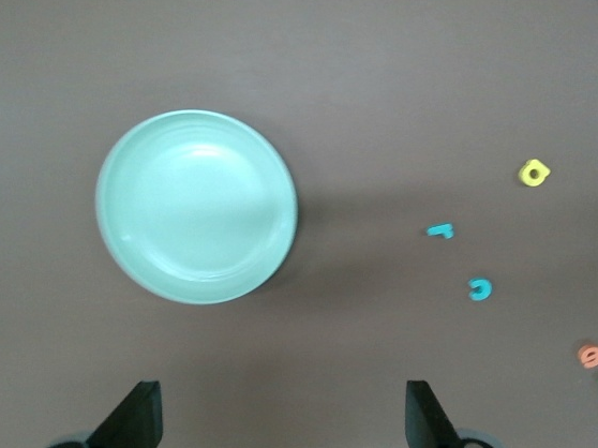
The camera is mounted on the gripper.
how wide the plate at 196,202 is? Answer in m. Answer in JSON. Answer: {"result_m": 0.201}
